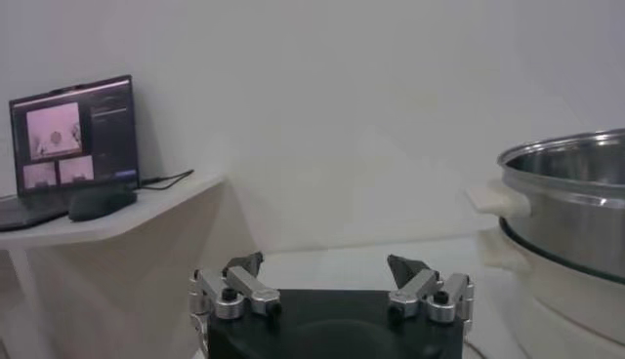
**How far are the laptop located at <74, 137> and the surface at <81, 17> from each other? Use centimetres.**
27.1 centimetres

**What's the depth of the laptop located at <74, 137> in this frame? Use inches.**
28.9 inches

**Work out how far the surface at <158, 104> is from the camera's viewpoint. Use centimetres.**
72.7 centimetres

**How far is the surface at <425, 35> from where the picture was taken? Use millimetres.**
602 millimetres

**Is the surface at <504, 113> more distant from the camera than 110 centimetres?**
No

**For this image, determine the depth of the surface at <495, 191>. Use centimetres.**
32.7 centimetres

